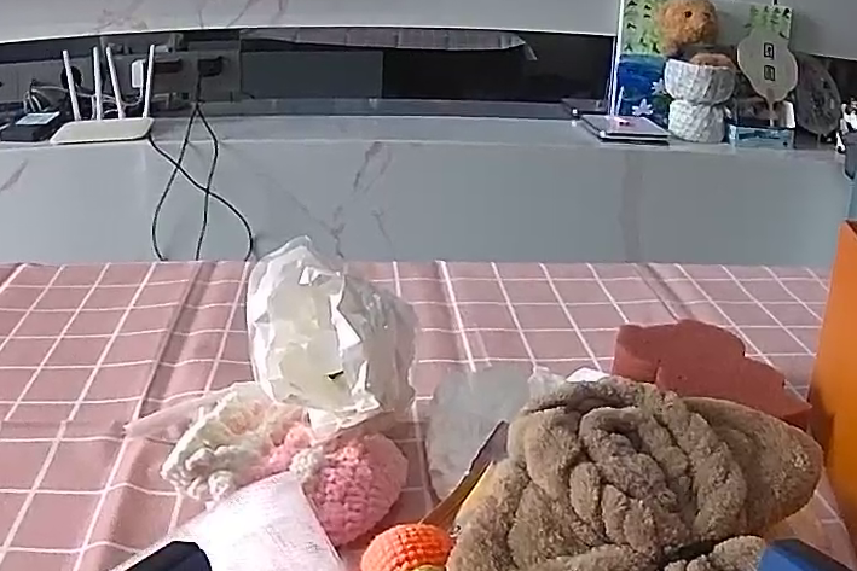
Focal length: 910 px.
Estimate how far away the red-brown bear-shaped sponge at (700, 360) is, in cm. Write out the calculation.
True size ≈ 10.0 cm
Opposite edges: (616, 336), (787, 385)
Size in the image = √((787 - 616)² + (385 - 336)²) = 178 px
Depth = focal length × true size / size in the image = 910 × 10.0 / 178 = 51.1 cm
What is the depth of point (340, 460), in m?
0.380
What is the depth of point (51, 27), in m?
1.683
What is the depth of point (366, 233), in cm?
166.8
